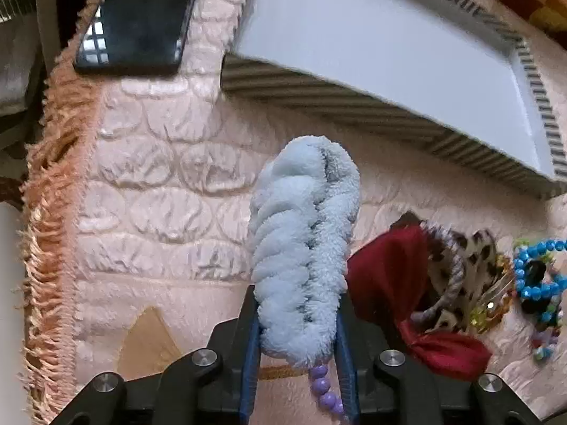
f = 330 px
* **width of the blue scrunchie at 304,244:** 3.5 centimetres.
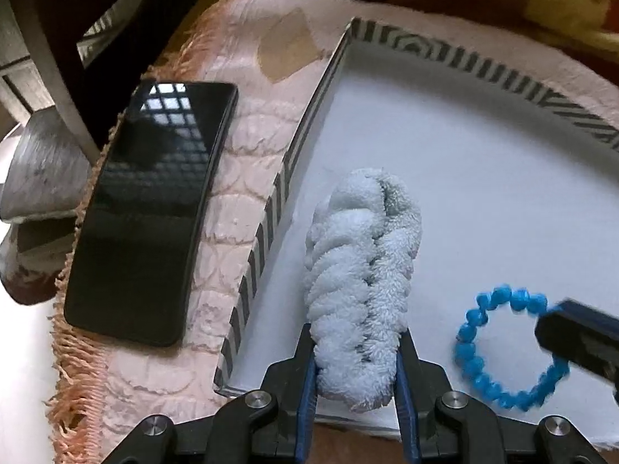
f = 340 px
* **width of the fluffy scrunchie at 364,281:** 3.5 centimetres.
